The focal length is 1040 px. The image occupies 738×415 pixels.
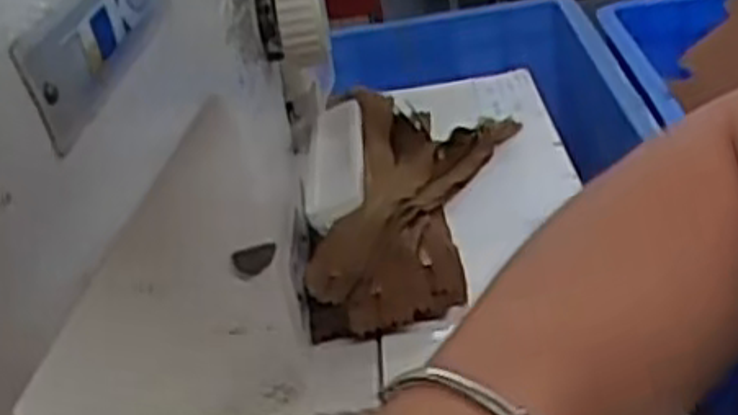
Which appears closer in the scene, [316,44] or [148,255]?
[148,255]

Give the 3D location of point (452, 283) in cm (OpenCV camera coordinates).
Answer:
(3.7, 3.3, 45.6)

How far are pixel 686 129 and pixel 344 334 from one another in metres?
0.168

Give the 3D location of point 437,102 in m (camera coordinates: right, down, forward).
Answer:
(0.044, -0.067, 0.663)

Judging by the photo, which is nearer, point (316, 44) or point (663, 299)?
point (663, 299)

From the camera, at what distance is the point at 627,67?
1.084 meters

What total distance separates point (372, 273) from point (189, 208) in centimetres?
12.6

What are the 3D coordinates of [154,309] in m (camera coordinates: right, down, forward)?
(-0.077, 0.037, 0.381)

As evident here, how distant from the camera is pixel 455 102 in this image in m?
0.666

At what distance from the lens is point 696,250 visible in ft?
1.079

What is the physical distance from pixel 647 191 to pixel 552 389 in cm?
8.3

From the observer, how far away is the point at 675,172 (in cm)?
35.4

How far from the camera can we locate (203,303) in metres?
0.384

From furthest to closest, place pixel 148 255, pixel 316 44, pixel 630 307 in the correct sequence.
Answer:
1. pixel 316 44
2. pixel 148 255
3. pixel 630 307

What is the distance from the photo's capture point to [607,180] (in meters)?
0.373

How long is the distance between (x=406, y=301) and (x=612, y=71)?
75.3 centimetres

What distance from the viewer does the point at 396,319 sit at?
0.444 m

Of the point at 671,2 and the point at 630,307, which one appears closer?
the point at 630,307

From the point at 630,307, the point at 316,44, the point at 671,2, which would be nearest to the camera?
the point at 630,307

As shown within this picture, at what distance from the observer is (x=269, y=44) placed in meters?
0.441

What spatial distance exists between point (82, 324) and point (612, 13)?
0.742 m

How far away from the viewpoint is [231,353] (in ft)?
1.293

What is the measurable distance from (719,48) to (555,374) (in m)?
0.629
